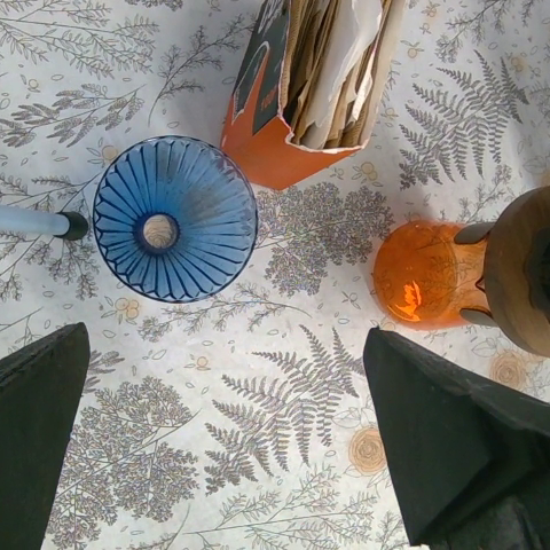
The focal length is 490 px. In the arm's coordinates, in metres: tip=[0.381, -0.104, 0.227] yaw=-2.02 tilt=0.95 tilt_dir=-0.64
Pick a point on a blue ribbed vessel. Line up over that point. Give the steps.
Blue ribbed vessel: at (175, 211)
Where the gripper would land: (154, 319)
Error right in the image ≈ 0.014 m
Error up in the image ≈ 0.078 m
Image right, in the arm's axes = (cos(yaw), sin(yaw)) = (cos(-2.02), sin(-2.02)) = (-0.434, -0.901)
Image up, in the arm's axes = (-sin(yaw), cos(yaw)) = (0.901, -0.434)
Move = error right × image right + error up × image up = 0.014 × (-0.434, -0.901) + 0.078 × (0.901, -0.434) = (0.064, -0.046) m
Goal = tip + move = (0.381, -0.104) + (0.064, -0.046) = (0.445, -0.150) m
Length of the move = √(0.064² + (-0.046)²) = 0.079 m
Lined up to begin with (within 0.02 m)? 0.079 ≥ 0.02, so no
